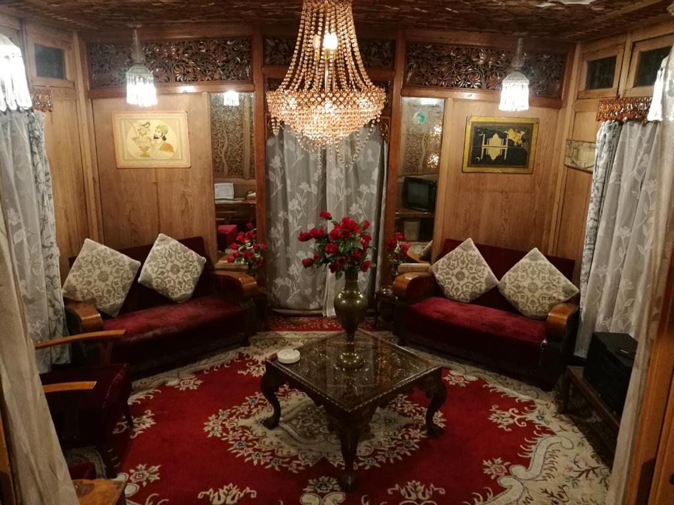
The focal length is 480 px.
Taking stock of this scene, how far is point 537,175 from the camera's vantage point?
4.44 metres

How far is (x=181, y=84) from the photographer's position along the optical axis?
4066mm

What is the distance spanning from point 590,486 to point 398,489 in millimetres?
1017

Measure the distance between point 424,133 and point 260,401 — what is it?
2.98 meters

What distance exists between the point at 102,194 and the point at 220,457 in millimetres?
2691

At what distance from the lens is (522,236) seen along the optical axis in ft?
15.0

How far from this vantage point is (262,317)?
4.48 meters

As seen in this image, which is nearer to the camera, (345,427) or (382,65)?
(345,427)

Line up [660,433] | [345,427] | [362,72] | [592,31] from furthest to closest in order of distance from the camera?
[592,31], [362,72], [345,427], [660,433]

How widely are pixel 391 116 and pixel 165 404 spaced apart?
2.92m

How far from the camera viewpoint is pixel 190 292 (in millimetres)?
4066

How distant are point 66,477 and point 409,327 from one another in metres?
3.10

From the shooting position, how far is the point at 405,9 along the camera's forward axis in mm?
3350

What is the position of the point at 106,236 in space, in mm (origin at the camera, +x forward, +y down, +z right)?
(4387, -146, -2092)

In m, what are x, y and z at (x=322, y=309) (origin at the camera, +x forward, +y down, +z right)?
(4.78, 0.56, -0.15)

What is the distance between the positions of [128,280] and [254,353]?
1.15 metres

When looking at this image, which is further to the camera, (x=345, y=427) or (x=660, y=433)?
(x=345, y=427)

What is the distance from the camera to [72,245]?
402 cm

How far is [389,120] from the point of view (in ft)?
14.0

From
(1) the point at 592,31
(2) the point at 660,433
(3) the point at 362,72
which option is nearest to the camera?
(2) the point at 660,433

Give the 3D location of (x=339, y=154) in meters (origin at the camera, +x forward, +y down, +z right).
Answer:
(4.39, -0.89, 0.02)

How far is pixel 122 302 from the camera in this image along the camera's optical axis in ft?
12.2
